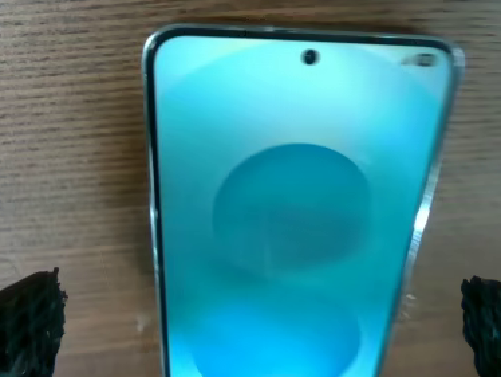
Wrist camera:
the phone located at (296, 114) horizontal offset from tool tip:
Right by 6 millimeters
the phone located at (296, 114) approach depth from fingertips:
26 millimeters
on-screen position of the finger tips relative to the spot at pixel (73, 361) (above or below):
Above
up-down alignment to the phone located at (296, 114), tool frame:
Up by 33 millimeters
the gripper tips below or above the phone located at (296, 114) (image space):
Below
